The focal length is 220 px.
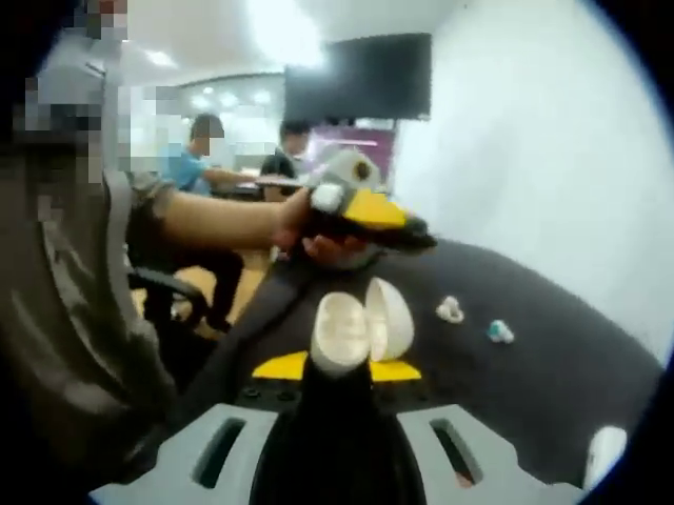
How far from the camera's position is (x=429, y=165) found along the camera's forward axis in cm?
129.6

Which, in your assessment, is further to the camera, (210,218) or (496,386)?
(210,218)

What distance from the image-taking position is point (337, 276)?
26.8 centimetres

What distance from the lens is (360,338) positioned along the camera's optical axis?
11.5 cm

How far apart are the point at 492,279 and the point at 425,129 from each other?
1.375 metres

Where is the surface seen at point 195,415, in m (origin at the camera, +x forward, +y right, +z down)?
(0.067, -0.067, 0.076)

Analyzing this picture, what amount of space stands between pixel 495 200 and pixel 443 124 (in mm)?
671

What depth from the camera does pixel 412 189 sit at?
1.598 meters

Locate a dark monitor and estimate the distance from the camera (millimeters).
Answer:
(363, 79), 598 millimeters

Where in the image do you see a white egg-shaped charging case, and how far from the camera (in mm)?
(339, 335), 116 mm

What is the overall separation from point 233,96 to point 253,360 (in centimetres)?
332.8

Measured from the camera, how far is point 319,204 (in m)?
0.205

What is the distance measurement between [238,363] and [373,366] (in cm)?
7.8

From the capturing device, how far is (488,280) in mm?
334

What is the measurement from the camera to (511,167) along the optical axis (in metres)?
0.587

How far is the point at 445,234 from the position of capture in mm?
1099

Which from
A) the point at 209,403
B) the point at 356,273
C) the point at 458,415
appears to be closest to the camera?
the point at 458,415

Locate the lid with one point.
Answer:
[388, 319]

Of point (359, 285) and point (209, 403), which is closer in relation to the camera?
point (209, 403)

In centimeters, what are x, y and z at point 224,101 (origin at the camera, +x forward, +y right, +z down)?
(222.4, -154.1, -209.1)
